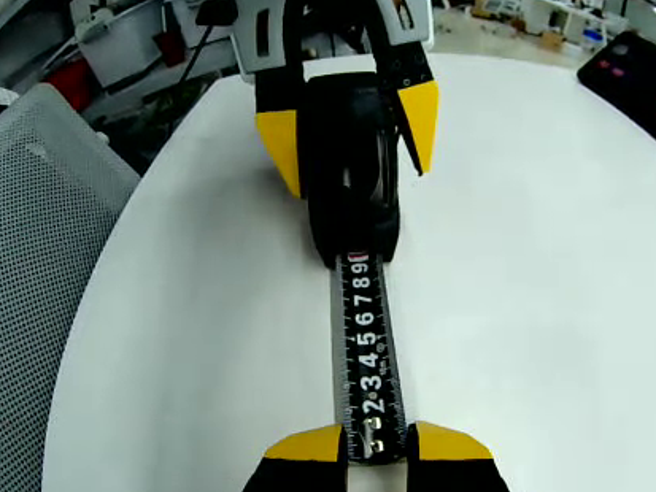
Operator: Give the depth of point (426, 143) relative to the camera. Roughly is fine.
Robot: That's 6 in.
Operator: Please identify which of point (296, 219) and the black tape measure case near (351, 181) is nearest the camera.
Robot: Looks like the black tape measure case near (351, 181).
Operator: Check whether point (463, 222) lies at a greater depth than point (126, 418). Write 1 for yes and 0 for no.
Robot: 1
Operator: What depth would a depth sensor at the camera report for point (388, 275)? Roughly is fine.
Robot: Depth: 7 in.
Operator: Find the distance between point (342, 419) and the camera. Roughly is fine.
Robot: The depth is 5 in.
Operator: Looking at this photo, what's the depth of point (588, 373)? Roughly is fine.
Robot: The depth is 5 in.
Operator: What distance separates the black tape measure case near (351, 181) from point (126, 418)? Roughly is fine.
Robot: roughly 7 in
